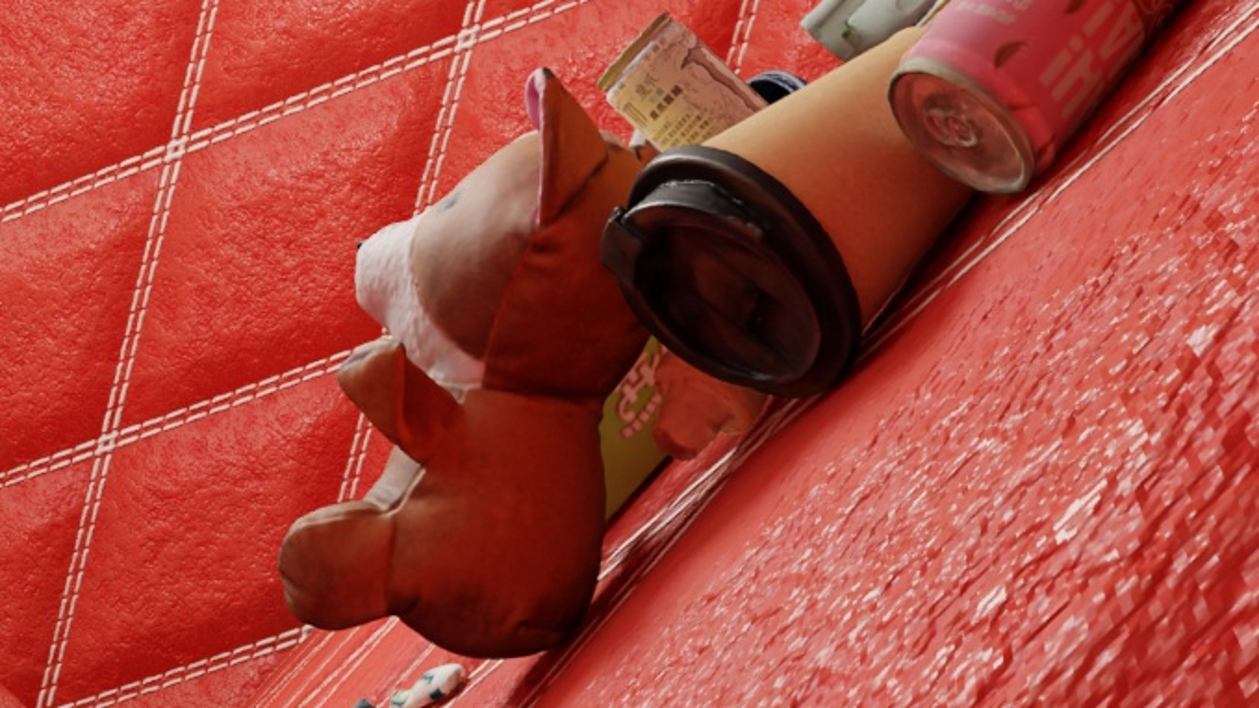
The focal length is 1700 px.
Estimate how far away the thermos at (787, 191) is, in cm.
57.6
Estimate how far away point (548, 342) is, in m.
0.543
